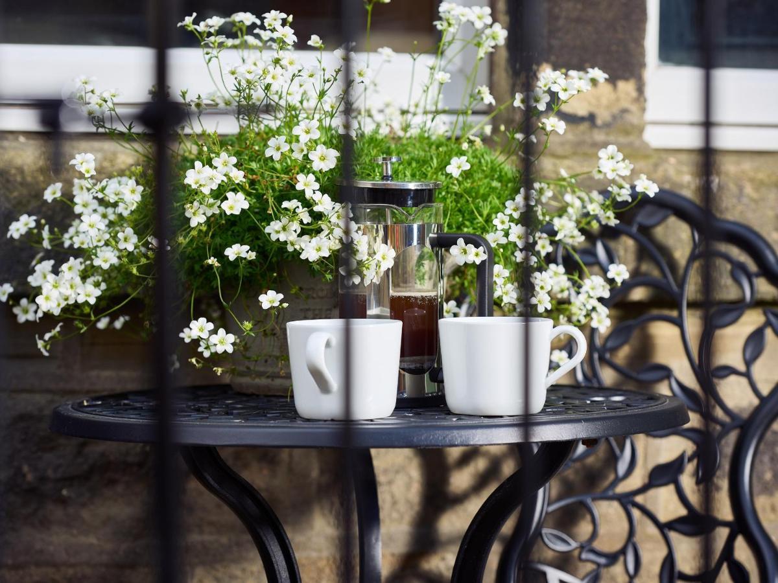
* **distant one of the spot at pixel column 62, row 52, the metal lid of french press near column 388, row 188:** spot at pixel column 62, row 52
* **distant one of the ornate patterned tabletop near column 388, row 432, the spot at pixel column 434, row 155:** spot at pixel column 434, row 155
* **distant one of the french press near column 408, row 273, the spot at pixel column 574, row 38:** spot at pixel column 574, row 38
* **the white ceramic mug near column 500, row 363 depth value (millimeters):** 1102
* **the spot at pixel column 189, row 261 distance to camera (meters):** 1.255
